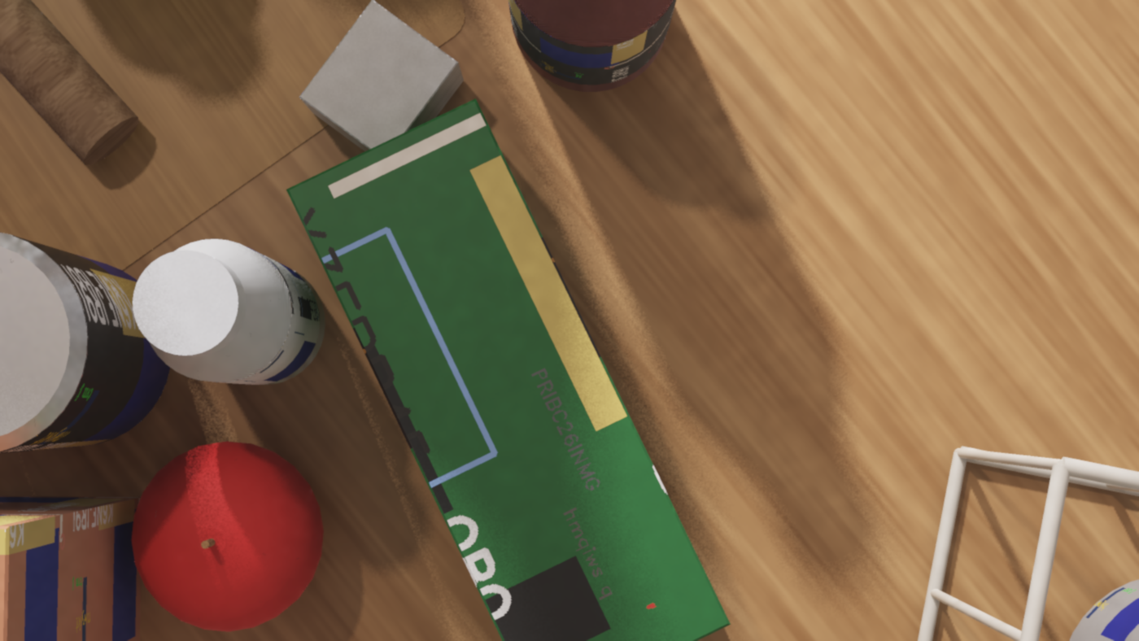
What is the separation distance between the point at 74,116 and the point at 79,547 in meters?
0.156

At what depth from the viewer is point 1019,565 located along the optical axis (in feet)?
2.123

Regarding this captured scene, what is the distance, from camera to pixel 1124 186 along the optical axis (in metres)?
0.653

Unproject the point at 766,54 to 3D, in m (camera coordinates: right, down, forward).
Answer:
(0.071, -0.096, 0.655)

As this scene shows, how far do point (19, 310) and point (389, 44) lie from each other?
0.534 ft

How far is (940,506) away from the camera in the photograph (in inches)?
25.51

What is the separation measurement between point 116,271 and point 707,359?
209 mm

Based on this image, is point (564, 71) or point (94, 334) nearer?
point (94, 334)

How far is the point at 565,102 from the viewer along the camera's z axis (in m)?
0.655

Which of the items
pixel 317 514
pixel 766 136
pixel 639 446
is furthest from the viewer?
pixel 766 136

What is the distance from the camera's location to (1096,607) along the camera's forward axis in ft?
2.090

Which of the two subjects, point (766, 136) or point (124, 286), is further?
point (766, 136)

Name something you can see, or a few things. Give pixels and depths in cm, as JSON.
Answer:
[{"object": "bottle", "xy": [229, 314], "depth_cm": 51.6}]

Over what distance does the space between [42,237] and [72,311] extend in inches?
5.21

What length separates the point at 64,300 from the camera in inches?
20.81

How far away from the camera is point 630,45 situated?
0.583 meters

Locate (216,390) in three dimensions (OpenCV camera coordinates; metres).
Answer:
(-0.126, 0.025, 0.649)

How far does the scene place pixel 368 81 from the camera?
61.9 centimetres
